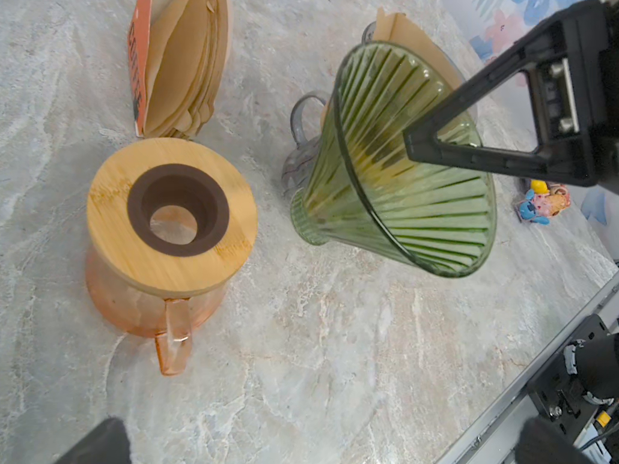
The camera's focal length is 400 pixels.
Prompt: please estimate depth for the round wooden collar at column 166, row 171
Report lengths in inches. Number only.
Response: 10.1

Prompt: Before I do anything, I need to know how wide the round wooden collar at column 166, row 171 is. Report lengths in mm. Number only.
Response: 100

